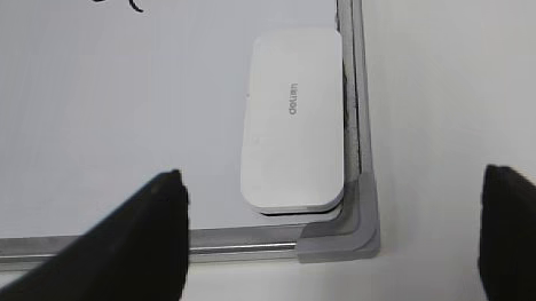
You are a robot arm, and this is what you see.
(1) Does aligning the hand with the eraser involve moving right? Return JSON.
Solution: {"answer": false}
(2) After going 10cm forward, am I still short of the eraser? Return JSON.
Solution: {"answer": true}
